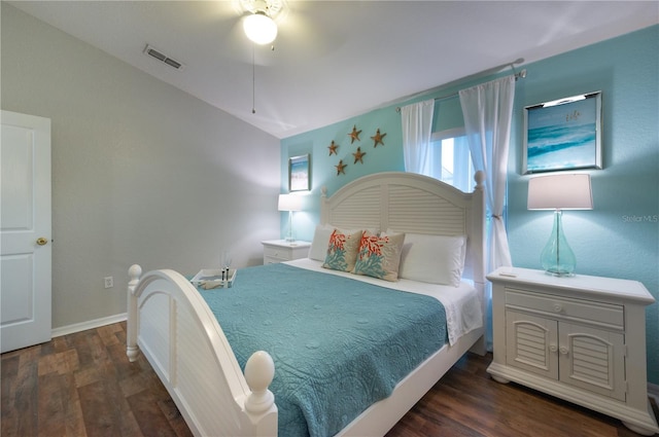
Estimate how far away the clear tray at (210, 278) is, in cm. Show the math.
Opposite edges: (190, 280), (234, 278)
Real size ~ 33.5 cm
Apparent size = sqrt((234 - 190)**2 + (280 - 278)**2) = 44 px
Focal length ~ 280 px
Distance from the camera = focal length * real size / apparent size = 280 * 33.5 / 44 = 213.2 cm
